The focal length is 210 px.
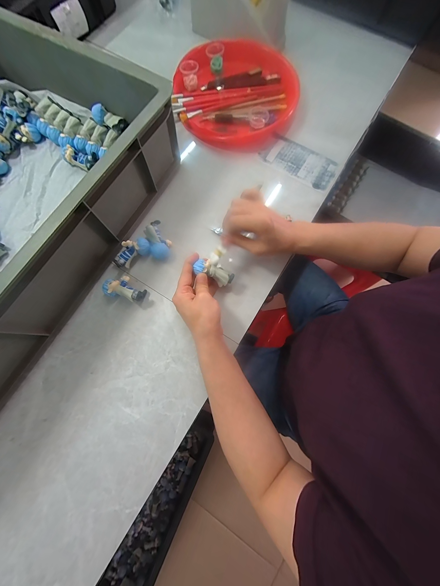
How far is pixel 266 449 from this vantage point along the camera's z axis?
0.251m

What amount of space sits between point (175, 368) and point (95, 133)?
1.463ft

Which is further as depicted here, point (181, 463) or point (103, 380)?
point (181, 463)

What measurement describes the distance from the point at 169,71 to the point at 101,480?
784 millimetres

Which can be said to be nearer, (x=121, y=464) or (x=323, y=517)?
(x=323, y=517)

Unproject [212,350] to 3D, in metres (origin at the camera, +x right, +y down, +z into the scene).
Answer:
(-0.009, 0.074, 0.273)

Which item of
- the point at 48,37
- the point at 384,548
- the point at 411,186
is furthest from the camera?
the point at 411,186

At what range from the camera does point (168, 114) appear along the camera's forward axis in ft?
1.080

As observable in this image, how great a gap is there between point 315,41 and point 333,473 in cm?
94.3

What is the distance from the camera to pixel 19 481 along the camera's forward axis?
28.3cm

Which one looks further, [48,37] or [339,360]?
[48,37]

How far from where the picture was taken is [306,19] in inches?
21.12

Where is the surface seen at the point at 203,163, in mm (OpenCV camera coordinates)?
(-32, -254, 419)

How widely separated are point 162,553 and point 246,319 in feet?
3.206

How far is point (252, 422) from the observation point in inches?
10.16

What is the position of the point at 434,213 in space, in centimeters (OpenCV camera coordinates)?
(71.3, -26.3, 71.1)

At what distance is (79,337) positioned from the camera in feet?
1.086

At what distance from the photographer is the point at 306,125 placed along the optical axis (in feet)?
1.439

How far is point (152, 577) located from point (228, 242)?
113.5 centimetres

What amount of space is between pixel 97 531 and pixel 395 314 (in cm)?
43.7

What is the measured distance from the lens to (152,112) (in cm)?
28.7

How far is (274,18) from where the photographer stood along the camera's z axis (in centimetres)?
47.0

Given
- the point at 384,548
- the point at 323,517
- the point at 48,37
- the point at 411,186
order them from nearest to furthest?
the point at 384,548 < the point at 323,517 < the point at 48,37 < the point at 411,186
